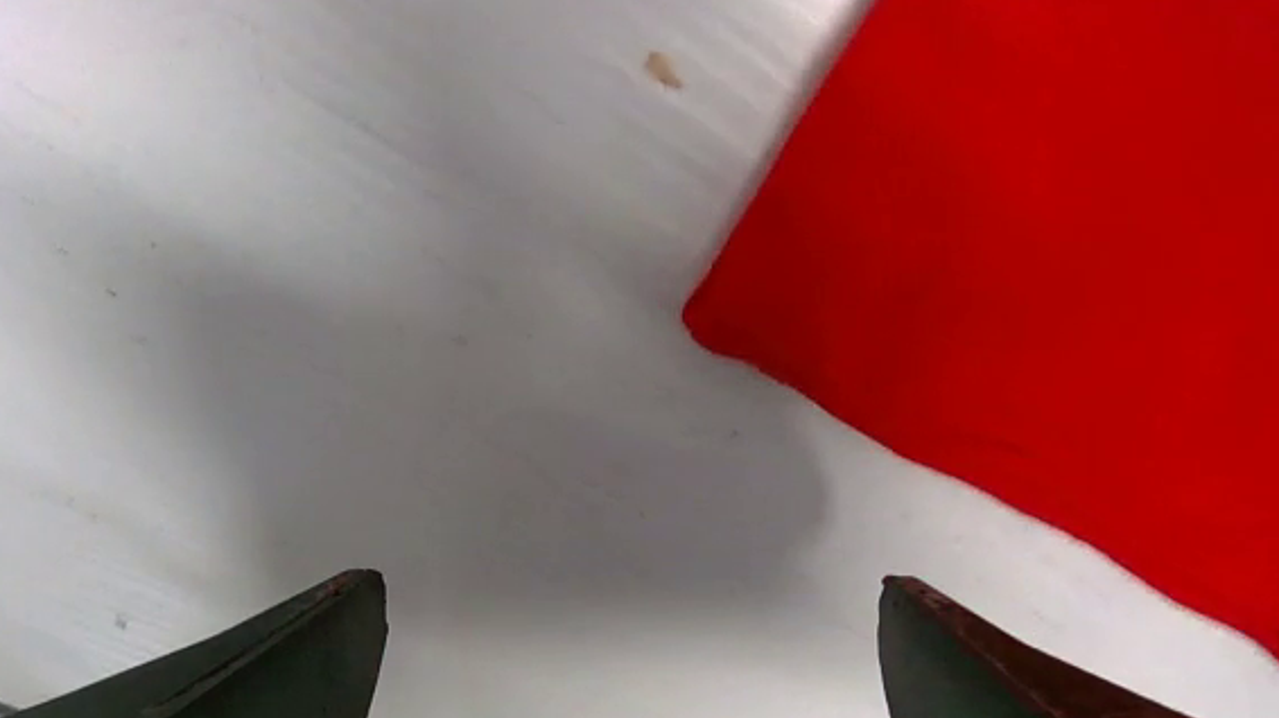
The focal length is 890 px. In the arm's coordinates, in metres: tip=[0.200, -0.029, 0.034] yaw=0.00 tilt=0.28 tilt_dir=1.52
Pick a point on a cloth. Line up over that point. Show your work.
Cloth: pixel (1065, 242)
Spot straight below the gripper: (630, 497)
Gap right in the picture ≈ 0.070 m
Gap up in the picture ≈ 0.052 m
Picture right, in the arm's axes = (cos(yaw), sin(yaw)) = (cos(0.00), sin(0.00)) = (1.000, 0.000)
Picture up, in the arm's axes = (-sin(yaw), cos(yaw)) = (0.000, 1.000)
Move = gap right · picture right + gap up · picture up = 0.070 · (1.000, 0.000) + 0.052 · (0.000, 1.000) = (0.070, 0.052) m
Target = tip + move = (0.200, -0.029) + (0.070, 0.052) = (0.270, 0.023) m
Length of the move = √(0.070² + 0.052²) = 0.087 m
Already lined up (within 0.02 m)? 0.087 ≥ 0.02, so no
